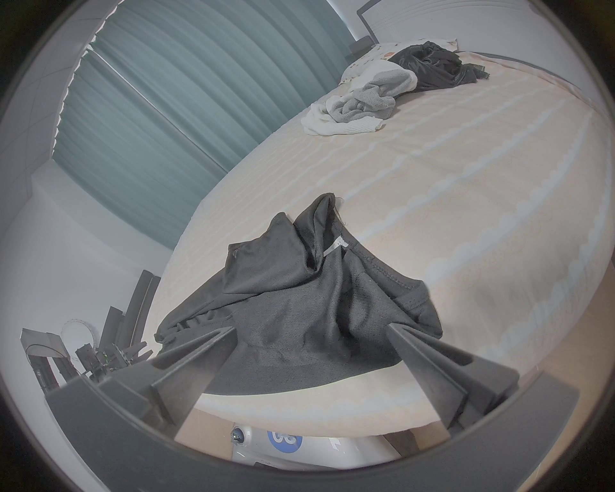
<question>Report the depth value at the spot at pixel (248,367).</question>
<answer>0.153 meters</answer>
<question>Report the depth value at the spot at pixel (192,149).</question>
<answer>1.293 meters</answer>
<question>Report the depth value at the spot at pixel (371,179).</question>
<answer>0.218 meters</answer>
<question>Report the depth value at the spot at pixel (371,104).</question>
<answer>0.262 meters</answer>
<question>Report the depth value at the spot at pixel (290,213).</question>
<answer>0.290 meters</answer>
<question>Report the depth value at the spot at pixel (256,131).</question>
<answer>1.312 meters</answer>
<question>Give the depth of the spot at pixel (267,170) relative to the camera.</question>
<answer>0.535 meters</answer>
